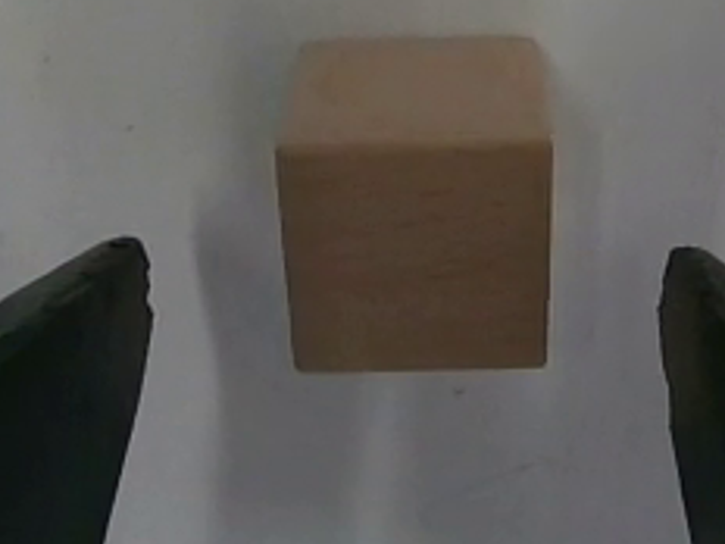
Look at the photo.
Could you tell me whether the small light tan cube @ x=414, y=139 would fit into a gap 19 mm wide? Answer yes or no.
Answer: No.
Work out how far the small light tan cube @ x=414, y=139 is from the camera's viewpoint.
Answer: Close to 132 mm.
